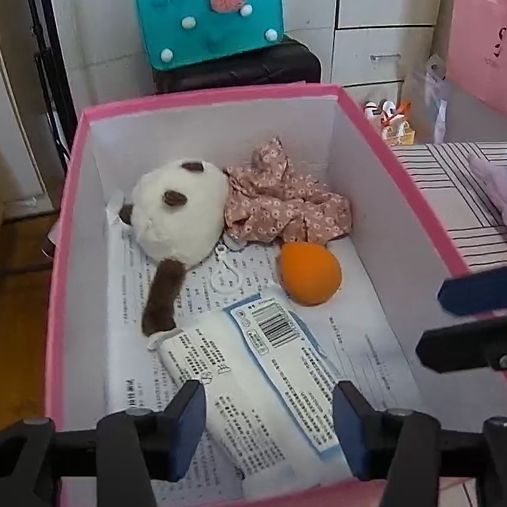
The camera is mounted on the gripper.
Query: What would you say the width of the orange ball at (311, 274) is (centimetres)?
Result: My estimate is 4.4 centimetres.
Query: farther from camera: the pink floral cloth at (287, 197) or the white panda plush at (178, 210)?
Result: Farther: the pink floral cloth
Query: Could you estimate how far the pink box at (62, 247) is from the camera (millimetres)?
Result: It's 226 millimetres away.
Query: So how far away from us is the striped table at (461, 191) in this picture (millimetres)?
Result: It's roughly 434 millimetres from the lens.
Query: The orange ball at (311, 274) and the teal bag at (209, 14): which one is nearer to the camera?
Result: The orange ball is the nearer one.
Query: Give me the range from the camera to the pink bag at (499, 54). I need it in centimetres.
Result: Somewhere near 89.3 centimetres.
